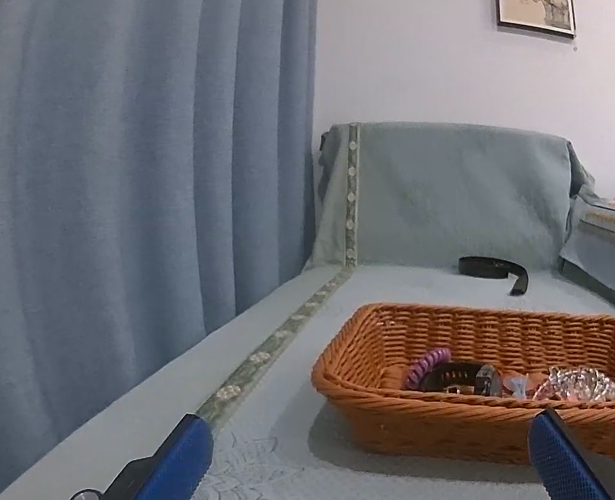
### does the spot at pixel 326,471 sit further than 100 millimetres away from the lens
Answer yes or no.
Yes.

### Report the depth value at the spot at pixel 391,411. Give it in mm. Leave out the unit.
206

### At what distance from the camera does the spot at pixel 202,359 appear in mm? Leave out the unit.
473

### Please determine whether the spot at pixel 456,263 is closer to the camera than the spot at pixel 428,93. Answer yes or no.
Yes.

